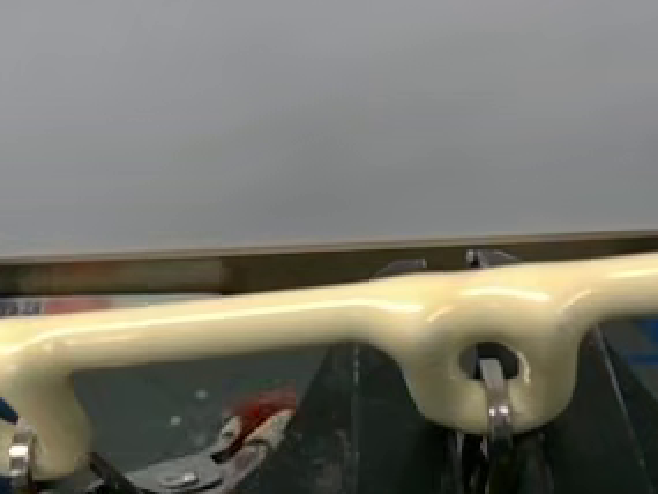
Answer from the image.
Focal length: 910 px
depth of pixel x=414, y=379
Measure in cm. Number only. 7.1
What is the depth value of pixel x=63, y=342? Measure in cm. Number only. 7.2
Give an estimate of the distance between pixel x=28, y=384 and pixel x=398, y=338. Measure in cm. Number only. 2.9
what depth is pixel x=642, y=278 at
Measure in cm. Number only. 6.6
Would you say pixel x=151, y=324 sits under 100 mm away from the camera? Yes
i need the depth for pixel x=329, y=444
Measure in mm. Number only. 72
